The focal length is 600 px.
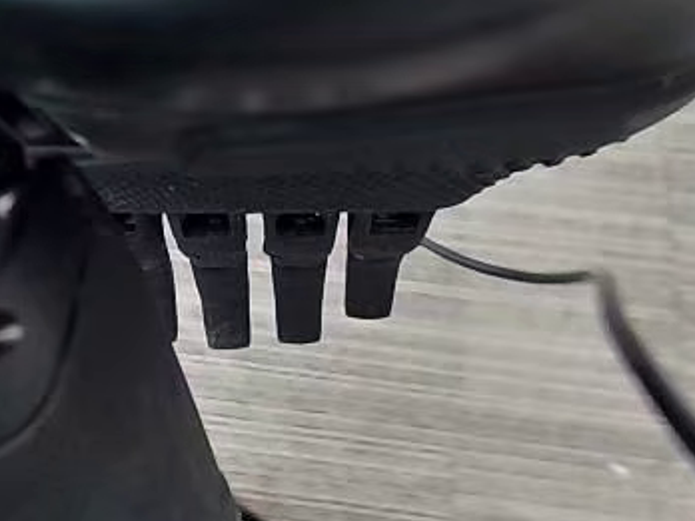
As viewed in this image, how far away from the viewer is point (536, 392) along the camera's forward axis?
64.0 cm

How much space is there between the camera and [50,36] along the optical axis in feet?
0.156

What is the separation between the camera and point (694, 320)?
68.0cm

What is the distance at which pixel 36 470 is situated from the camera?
55mm

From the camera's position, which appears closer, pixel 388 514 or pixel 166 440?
pixel 166 440

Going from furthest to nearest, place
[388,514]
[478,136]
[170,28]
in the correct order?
[388,514] → [478,136] → [170,28]

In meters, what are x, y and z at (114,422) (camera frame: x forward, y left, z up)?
(0.062, 0.025, -0.017)

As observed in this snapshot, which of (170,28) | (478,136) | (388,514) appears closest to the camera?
(170,28)

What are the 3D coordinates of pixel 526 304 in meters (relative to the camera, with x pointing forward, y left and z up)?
(0.659, -0.186, -0.046)

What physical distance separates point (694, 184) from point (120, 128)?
78.1 cm

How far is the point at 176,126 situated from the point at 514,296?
63.2 centimetres

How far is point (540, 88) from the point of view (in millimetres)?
63

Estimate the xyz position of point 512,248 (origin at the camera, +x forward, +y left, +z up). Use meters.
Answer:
(0.679, -0.177, 0.013)

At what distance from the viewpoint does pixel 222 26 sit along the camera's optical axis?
50 millimetres

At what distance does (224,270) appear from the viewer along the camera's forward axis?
148 mm

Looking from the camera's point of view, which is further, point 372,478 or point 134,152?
point 372,478

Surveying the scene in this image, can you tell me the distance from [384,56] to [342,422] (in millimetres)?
585

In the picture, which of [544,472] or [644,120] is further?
[544,472]

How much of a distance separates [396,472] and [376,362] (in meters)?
0.108

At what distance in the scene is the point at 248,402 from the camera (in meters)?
0.602

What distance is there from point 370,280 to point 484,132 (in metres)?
0.095

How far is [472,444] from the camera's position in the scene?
621 mm

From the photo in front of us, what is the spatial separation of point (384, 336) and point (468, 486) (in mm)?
165
